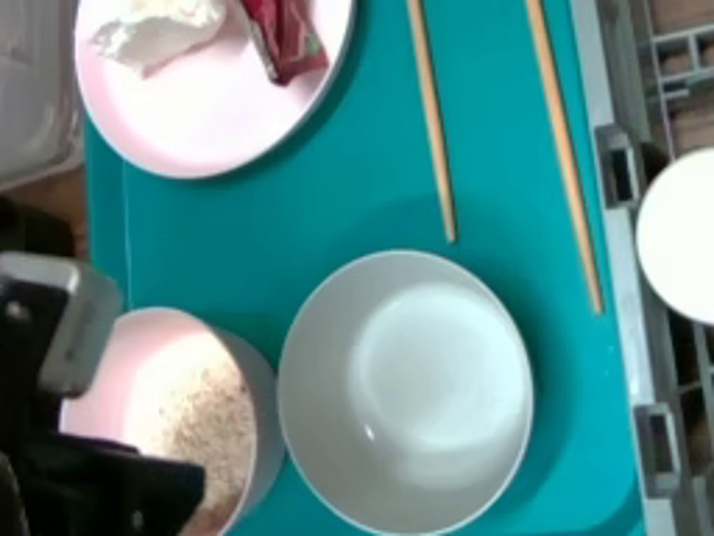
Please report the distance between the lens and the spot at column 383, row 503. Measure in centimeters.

41.1cm.

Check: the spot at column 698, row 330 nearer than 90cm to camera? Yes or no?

yes

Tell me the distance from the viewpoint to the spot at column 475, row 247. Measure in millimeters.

About 428mm.

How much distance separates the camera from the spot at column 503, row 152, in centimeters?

Its depth is about 42.4cm.

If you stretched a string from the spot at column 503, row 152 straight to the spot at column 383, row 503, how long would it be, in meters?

Around 0.168m, point to point.

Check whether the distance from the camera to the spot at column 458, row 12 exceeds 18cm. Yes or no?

yes

